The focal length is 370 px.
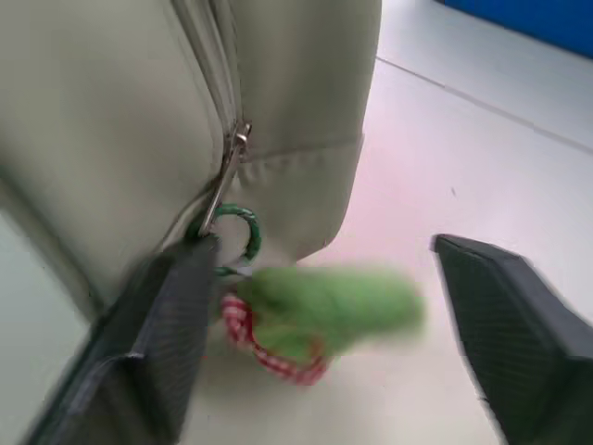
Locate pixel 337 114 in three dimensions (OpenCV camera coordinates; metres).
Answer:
(0.013, -0.033, 0.110)

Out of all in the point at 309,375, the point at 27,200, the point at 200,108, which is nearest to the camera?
the point at 27,200

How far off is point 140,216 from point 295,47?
0.06 m

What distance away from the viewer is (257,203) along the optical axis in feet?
0.37

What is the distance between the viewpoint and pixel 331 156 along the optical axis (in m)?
0.12

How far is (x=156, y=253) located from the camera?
85 millimetres

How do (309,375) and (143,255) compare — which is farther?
(309,375)

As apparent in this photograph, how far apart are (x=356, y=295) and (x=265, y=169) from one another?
0.145 feet

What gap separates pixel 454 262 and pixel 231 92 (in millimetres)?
69

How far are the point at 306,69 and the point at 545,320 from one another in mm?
78

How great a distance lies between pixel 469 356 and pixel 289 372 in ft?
0.17

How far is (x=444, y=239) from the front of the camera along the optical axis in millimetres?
94

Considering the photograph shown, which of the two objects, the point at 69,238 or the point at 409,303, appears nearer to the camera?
the point at 69,238

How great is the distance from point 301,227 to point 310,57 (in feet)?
0.17

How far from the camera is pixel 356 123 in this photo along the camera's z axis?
116 mm

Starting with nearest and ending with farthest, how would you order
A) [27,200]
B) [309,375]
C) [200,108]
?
[27,200] < [200,108] < [309,375]

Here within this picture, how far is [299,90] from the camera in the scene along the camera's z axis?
0.10 meters

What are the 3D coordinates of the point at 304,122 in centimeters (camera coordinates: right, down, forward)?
(0.3, -2.9, 10.7)

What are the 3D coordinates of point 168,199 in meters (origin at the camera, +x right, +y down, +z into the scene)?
(-0.029, -0.005, 0.085)

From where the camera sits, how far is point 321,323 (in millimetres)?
96

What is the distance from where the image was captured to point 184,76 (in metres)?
0.08

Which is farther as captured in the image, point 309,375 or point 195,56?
point 309,375

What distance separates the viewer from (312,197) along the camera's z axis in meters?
0.12
